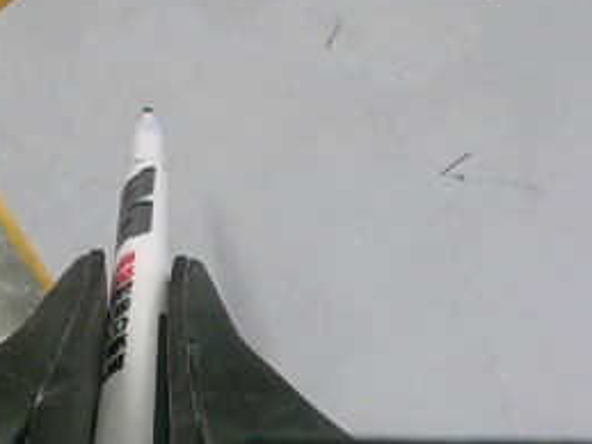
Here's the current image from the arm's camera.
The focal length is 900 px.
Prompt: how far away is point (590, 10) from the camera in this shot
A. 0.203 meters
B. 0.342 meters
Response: A

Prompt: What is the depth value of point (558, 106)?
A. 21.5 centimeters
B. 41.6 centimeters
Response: A

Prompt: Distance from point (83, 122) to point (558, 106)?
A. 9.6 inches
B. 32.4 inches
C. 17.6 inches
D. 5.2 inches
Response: D

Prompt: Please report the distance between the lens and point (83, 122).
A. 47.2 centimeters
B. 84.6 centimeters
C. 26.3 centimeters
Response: C

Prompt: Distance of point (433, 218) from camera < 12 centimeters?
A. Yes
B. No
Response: B

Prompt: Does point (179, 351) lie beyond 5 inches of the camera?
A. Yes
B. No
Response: B

